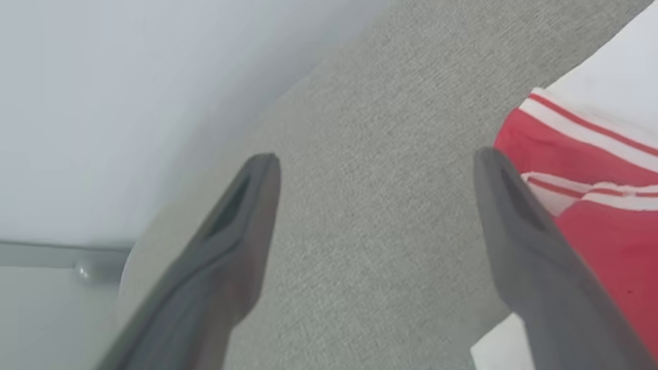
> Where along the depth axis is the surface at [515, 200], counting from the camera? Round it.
roughly 9 centimeters
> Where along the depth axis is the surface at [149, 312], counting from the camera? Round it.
roughly 8 centimeters
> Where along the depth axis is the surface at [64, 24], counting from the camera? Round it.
roughly 44 centimeters
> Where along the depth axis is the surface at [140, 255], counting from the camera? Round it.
roughly 48 centimeters
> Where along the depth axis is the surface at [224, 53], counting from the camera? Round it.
roughly 52 centimeters
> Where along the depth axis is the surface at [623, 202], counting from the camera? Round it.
roughly 21 centimeters
